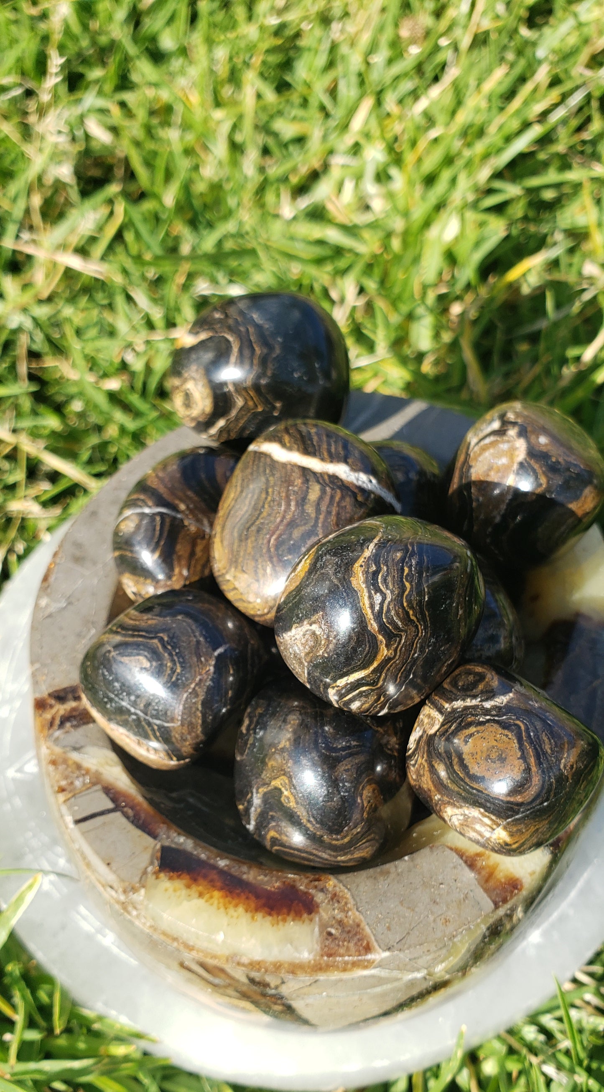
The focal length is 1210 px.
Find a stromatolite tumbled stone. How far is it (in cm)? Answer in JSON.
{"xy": [380, 614], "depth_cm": 15.2}
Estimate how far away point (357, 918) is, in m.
0.155
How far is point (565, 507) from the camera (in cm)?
17.4
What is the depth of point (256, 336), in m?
0.182
